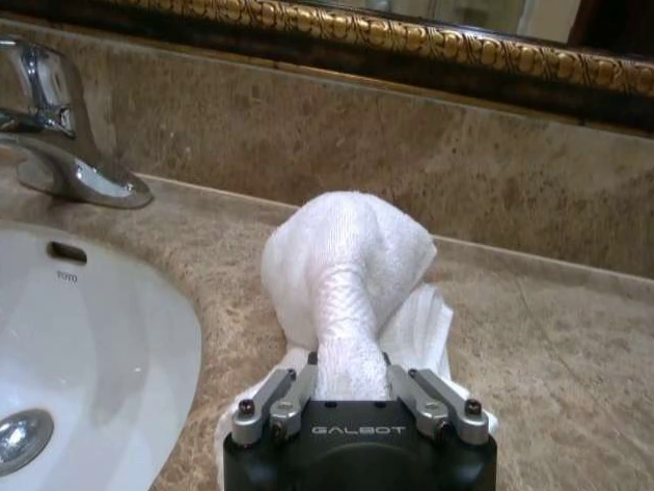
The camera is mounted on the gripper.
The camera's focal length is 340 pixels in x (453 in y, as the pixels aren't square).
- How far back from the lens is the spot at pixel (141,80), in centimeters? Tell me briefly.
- Estimated at 41.8 centimetres.
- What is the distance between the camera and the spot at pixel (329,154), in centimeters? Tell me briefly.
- Around 41.0 centimetres.
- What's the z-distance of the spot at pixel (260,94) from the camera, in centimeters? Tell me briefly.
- Roughly 40.1 centimetres.
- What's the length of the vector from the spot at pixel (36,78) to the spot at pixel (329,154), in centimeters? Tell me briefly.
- Close to 29.8 centimetres.
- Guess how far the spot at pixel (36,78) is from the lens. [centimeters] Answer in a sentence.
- The depth is 32.7 centimetres.
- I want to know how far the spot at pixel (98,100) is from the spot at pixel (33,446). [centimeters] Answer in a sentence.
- The distance is about 30.7 centimetres.
